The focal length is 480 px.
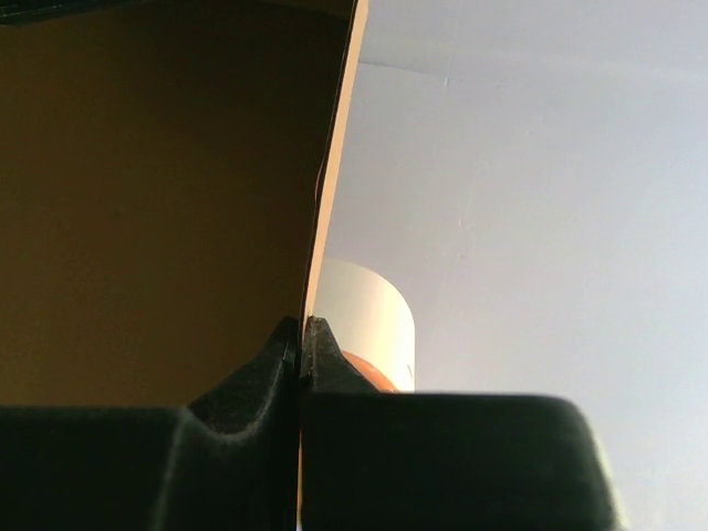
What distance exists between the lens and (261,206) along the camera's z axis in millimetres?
188

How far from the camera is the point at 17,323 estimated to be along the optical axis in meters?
0.185

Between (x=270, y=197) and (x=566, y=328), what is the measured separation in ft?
1.673

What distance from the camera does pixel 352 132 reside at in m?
0.585

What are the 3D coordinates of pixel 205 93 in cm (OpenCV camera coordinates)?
(-6.0, -6.9, 18.9)

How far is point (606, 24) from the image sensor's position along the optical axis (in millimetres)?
538

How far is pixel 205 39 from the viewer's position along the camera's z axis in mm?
189

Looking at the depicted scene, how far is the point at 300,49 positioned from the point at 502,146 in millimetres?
429

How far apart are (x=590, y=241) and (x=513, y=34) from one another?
0.252 metres

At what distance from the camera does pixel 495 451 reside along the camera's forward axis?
3.2 cm

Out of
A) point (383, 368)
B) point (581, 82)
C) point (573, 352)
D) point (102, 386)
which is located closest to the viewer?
point (102, 386)

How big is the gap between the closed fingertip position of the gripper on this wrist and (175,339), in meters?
0.067

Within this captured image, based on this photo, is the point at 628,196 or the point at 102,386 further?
the point at 628,196

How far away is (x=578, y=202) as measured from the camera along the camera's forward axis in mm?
570

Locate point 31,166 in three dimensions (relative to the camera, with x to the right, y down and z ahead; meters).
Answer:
(-0.131, -0.040, 0.187)

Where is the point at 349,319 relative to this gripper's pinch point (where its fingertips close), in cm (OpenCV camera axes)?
(1.2, 2.9, 28.4)

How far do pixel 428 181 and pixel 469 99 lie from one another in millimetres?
104

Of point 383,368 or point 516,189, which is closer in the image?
point 383,368

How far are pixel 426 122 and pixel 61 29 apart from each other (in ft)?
1.453

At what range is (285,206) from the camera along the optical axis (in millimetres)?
188

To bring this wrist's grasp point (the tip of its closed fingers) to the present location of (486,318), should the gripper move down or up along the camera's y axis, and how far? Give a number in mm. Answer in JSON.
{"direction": "down", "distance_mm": 46}

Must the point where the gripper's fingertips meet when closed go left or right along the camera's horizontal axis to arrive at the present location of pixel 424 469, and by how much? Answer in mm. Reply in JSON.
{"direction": "right", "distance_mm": 21}

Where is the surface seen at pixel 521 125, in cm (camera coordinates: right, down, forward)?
(19.2, -16.1, 56.4)

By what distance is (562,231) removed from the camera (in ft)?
1.895

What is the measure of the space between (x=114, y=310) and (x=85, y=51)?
105mm

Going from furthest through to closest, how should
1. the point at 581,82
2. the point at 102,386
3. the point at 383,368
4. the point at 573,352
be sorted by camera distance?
the point at 573,352
the point at 581,82
the point at 383,368
the point at 102,386

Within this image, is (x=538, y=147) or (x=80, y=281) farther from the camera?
(x=538, y=147)
